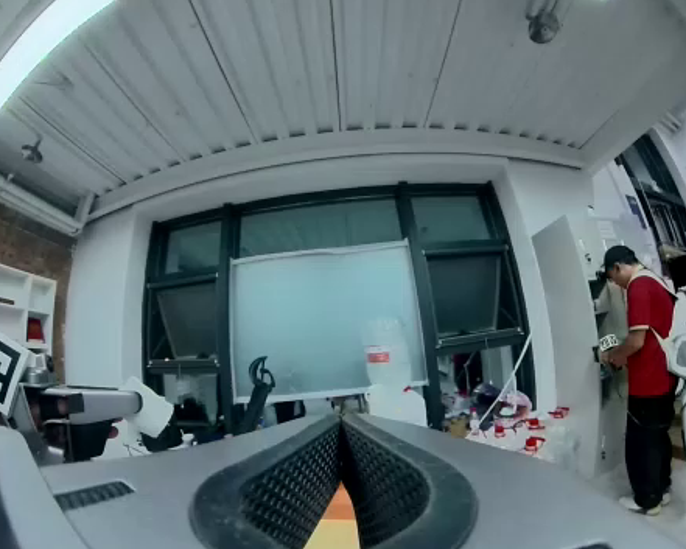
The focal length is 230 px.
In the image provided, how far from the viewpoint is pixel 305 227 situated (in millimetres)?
2166

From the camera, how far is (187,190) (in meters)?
1.878

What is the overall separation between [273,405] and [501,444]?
5.862 feet

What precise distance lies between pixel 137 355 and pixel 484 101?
12.032 ft

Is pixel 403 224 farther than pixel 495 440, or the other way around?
pixel 403 224

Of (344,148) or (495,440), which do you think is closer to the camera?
(495,440)

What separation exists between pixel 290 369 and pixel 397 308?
99.7cm

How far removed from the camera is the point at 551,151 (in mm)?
1801

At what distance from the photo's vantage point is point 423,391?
1.670 meters

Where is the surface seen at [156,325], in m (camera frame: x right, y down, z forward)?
(-1.833, 0.465, 1.931)

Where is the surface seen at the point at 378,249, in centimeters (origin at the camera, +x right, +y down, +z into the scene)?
(30.5, -21.5, 200.2)

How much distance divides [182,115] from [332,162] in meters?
1.228

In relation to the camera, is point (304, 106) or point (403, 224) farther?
point (403, 224)

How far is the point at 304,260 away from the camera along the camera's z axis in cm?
199.3

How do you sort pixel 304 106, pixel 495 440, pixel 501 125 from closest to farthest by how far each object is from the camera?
pixel 495 440
pixel 304 106
pixel 501 125

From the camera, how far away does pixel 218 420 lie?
1.669m

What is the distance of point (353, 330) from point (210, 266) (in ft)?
4.487

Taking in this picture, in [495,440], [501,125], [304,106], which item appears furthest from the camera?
[501,125]

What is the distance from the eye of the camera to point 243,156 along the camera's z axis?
1840 mm

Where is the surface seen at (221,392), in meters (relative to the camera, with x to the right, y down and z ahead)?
(-0.983, 0.930, 1.633)

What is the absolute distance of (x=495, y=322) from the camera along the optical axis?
1.963m

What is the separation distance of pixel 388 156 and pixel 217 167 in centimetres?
145.6

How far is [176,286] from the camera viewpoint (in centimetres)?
195.7
